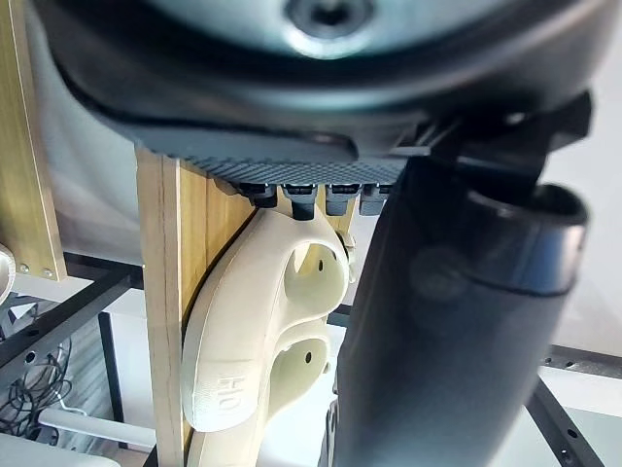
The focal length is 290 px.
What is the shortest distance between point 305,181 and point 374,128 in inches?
1.35

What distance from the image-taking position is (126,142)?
0.308 metres

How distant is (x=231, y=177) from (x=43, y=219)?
1.325 feet

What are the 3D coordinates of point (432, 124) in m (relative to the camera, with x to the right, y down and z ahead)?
(0.018, -0.021, 0.048)

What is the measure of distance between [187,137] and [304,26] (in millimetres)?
28

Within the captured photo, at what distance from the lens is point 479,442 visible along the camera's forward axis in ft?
0.186

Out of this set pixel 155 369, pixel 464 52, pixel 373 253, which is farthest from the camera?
pixel 155 369

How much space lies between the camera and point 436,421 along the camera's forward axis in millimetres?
54

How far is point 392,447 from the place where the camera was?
0.202 ft

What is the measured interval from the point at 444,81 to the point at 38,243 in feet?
1.550

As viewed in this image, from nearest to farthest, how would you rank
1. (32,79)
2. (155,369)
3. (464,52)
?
(464,52), (155,369), (32,79)

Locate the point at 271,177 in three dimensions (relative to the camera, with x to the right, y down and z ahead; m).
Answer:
(-0.014, -0.019, 0.076)

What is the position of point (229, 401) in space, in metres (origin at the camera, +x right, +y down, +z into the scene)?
(-0.042, 0.068, 0.130)

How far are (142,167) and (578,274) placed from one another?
0.524 metres

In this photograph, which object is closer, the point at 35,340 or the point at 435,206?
the point at 435,206

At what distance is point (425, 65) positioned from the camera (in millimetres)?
41

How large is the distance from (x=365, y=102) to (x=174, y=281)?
98 mm

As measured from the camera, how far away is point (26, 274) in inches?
14.20

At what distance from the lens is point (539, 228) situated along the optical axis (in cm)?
4.2

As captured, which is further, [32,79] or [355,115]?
[32,79]

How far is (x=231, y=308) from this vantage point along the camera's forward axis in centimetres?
12.4

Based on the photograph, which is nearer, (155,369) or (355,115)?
(355,115)

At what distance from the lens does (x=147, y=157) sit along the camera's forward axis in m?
0.079
